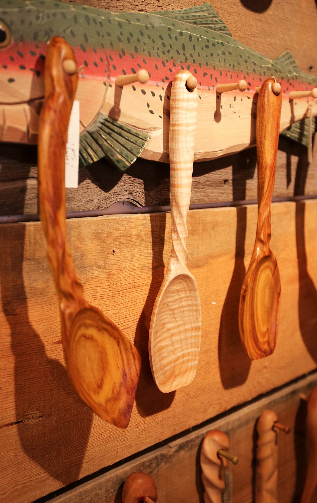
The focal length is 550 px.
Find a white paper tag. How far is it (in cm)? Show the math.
Pixel: (73, 148)
Edge pixels: (71, 186), (75, 100)
Span in pixels = √((75 − 71)² + (186 − 100)²) = 86 px
Actual span ≈ 7.2 cm
Distance from the camera = focal length × actual span ÷ span in pixels = 550 × 7.2 ÷ 86 = 46.0 cm
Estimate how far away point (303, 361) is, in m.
0.764
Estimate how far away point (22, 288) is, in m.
0.466
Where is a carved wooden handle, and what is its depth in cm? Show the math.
Pixel: (55, 171)
Edge pixels: (54, 37), (70, 322)
Span in pixels = √((70 − 54)² + (322 − 37)²) = 285 px
Actual span ≈ 21.5 cm
Distance from the camera = focal length × actual span ÷ span in pixels = 550 × 21.5 ÷ 285 = 41.5 cm
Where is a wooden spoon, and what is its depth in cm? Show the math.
Pixel: (80, 320)
Edge pixels: (49, 42), (107, 420)
Span in pixels = √((107 − 49)² + (420 − 42)²) = 382 px
Actual span ≈ 29.9 cm
Distance from the camera = focal length × actual span ÷ span in pixels = 550 × 29.9 ÷ 382 = 43.0 cm
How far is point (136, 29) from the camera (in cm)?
49.1
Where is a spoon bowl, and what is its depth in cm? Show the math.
Pixel: (176, 332)
Edge pixels: (167, 391), (182, 273)
Span in pixels = √((182 − 167)² + (391 − 273)²) = 119 px
Actual span ≈ 11.8 cm
Distance from the camera = focal length × actual span ÷ span in pixels = 550 × 11.8 ÷ 119 = 54.5 cm
